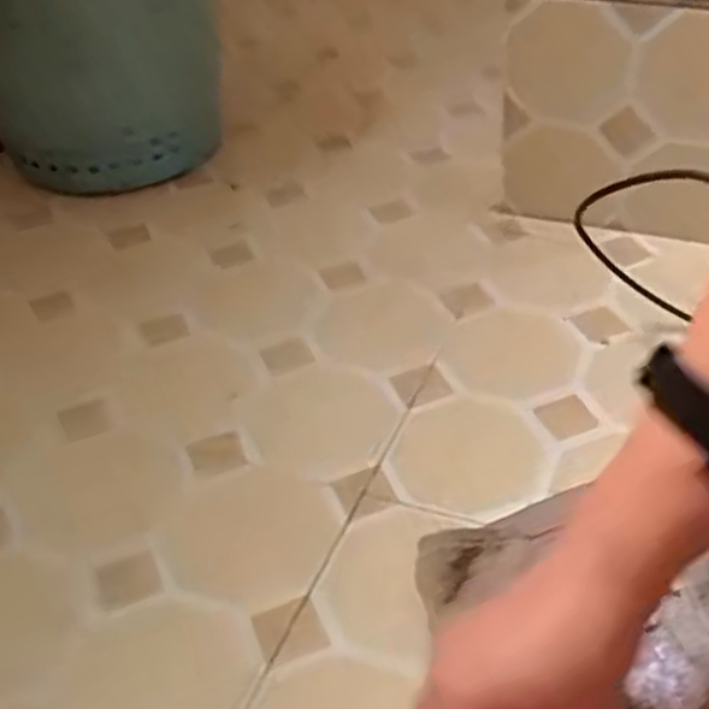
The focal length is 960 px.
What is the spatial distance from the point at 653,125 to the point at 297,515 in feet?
1.279

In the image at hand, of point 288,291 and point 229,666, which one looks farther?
point 288,291

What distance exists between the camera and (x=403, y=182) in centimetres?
82.7

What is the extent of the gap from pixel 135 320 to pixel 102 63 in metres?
0.221

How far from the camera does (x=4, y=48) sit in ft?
2.437

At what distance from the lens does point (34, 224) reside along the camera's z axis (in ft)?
2.649

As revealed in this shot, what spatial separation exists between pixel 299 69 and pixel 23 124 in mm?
353

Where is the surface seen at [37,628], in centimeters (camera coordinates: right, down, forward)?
(-16.4, 14.2, 52.1)

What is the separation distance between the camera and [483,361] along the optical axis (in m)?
0.651

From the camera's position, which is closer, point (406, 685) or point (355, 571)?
point (406, 685)

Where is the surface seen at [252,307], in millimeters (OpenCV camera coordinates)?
(-74, -35, 714)

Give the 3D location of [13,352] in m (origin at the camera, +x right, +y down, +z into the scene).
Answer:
(-0.235, -0.003, 0.689)

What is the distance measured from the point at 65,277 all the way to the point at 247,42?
390mm

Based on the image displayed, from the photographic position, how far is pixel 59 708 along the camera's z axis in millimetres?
490

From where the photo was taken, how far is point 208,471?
58.9 centimetres

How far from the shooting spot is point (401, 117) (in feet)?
2.989

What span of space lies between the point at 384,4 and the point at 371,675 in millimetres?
924

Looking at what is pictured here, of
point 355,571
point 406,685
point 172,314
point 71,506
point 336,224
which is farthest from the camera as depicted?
point 336,224

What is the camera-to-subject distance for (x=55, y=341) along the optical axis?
69.7 cm

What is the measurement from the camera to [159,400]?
2.117ft

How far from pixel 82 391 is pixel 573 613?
0.405 meters

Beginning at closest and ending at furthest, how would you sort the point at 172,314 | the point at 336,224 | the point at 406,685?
the point at 406,685, the point at 172,314, the point at 336,224
